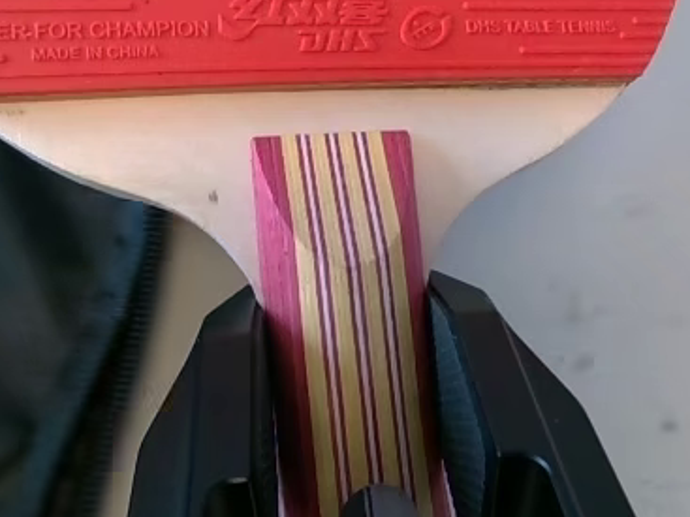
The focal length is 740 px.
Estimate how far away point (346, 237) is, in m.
0.115
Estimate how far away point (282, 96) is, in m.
0.121
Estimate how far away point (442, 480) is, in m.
0.119
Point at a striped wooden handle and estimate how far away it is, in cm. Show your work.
Pixel: (335, 196)
Edges: (276, 356), (427, 343)
Span in pixels = √((427 − 276)² + (356 − 343)²) = 152 px
Actual span ≈ 2.4 cm
Depth = focal length × actual span ÷ span in pixels = 740 × 2.4 ÷ 152 = 11.7 cm
